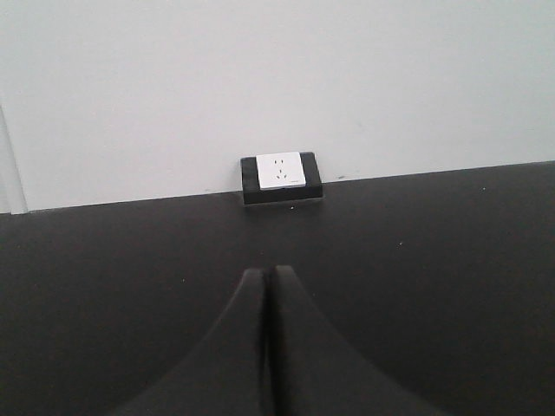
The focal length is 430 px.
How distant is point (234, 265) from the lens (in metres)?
0.564

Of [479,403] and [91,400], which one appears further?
[91,400]

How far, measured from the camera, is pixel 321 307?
0.462m

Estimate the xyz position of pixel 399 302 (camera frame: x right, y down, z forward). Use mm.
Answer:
(139, 122, 458)

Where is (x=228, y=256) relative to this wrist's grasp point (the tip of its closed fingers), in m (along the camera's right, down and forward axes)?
(-0.057, 0.064, 0.473)

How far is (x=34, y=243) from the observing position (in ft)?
2.251

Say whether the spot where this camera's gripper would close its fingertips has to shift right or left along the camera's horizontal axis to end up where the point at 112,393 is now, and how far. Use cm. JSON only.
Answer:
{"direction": "left", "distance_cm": 13.4}

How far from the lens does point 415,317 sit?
17.04 inches

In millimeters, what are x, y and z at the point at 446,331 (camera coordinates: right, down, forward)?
(168, 136, 410)

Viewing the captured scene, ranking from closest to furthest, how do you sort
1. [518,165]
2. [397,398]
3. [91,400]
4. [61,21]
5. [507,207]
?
[397,398] → [91,400] → [507,207] → [61,21] → [518,165]

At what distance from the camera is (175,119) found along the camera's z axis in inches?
31.85

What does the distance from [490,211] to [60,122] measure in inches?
29.73

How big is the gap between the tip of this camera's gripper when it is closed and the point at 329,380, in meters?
0.055

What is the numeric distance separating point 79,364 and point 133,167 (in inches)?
19.03

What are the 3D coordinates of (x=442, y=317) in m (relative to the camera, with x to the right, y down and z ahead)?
(0.173, 0.129, 0.430)

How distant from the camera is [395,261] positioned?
54.5cm

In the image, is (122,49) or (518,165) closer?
(122,49)

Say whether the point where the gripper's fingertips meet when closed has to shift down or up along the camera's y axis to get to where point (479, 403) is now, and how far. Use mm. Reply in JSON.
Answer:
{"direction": "down", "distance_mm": 134}

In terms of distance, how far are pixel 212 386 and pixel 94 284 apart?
534 mm

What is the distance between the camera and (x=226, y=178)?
85.8 cm

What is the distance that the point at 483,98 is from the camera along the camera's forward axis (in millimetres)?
849

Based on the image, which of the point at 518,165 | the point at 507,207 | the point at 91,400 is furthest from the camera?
the point at 518,165

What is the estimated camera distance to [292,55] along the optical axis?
78.9 cm

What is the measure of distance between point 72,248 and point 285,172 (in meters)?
0.381

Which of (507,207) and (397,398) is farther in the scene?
(507,207)

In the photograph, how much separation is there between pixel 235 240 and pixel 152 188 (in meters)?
0.290

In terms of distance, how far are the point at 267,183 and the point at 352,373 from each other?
0.717m
